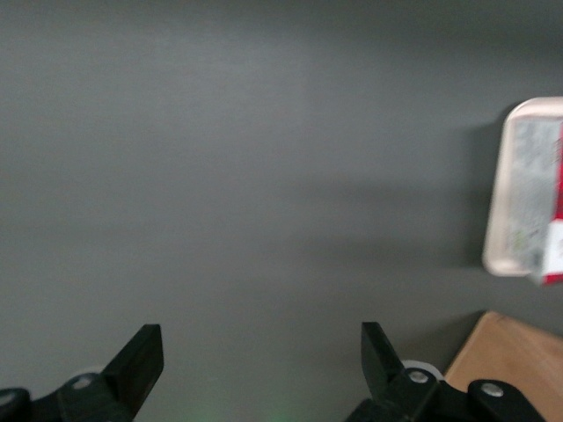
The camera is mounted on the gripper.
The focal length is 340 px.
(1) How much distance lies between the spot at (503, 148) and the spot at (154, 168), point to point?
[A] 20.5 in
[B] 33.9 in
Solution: A
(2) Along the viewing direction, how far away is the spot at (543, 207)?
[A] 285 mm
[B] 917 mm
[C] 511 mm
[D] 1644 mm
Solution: C
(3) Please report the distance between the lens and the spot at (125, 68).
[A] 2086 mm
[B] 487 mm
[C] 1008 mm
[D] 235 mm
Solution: B
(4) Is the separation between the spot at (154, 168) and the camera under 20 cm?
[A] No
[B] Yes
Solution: A
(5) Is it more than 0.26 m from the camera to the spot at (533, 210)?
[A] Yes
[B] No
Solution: A
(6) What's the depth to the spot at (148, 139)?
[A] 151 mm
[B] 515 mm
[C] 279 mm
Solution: B
